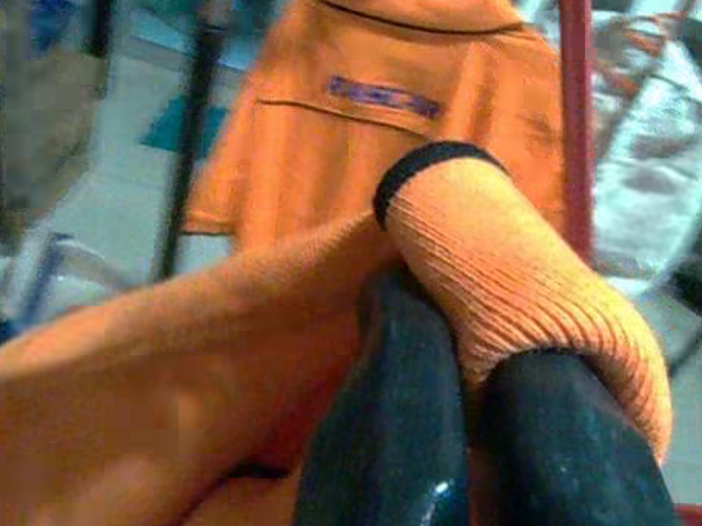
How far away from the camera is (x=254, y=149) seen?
75.8 cm

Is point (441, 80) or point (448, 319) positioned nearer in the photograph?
point (448, 319)

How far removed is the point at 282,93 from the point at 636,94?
519 mm

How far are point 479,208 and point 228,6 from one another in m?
0.53

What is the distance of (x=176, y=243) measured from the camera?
66.0 centimetres

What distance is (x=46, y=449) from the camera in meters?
0.13

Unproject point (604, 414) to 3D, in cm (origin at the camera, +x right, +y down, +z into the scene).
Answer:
(2.4, 1.5, 5.9)

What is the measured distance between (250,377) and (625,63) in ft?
3.02

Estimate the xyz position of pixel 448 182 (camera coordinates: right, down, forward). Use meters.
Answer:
(0.014, -0.011, 0.085)

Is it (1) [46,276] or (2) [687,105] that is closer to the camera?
(2) [687,105]

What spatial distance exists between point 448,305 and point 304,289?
4.2 cm

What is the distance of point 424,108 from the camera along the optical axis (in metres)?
0.71

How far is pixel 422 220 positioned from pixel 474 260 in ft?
0.04

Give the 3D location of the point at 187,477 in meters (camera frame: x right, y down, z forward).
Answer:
(-0.031, 0.041, 0.127)

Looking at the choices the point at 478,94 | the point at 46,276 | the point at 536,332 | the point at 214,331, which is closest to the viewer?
the point at 536,332

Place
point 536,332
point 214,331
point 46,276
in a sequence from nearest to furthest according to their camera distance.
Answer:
point 536,332 < point 214,331 < point 46,276

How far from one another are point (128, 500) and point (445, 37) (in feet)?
2.06

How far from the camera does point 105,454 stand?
0.13 meters

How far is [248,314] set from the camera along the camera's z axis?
0.386 ft

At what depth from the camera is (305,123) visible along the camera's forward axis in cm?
75.2

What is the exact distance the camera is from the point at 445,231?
7.8 centimetres

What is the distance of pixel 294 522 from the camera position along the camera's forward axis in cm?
6.5

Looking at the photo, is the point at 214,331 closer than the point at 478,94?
Yes
